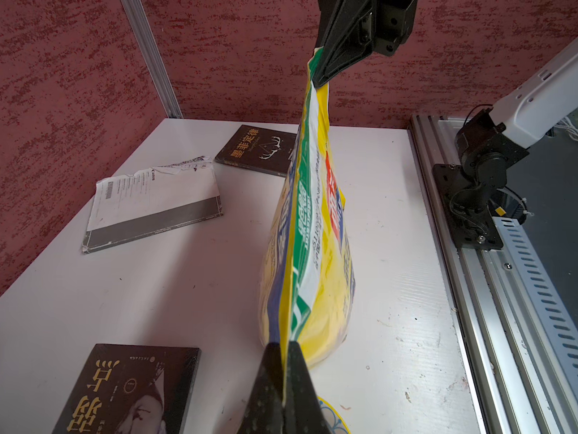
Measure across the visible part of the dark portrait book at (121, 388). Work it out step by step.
True size ≈ 15.0 cm
Edge pixels: (73, 388), (192, 388)
Apparent size = 192 - 73 = 119 px
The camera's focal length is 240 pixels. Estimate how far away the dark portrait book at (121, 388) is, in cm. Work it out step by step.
Depth = focal length × true size / apparent size = 240 × 15.0 / 119 = 30.3 cm
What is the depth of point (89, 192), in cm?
55.9
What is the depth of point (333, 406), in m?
0.286
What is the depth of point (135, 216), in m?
0.484
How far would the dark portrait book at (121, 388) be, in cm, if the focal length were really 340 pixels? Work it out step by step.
Depth = focal length × true size / apparent size = 340 × 15.0 / 119 = 42.9 cm
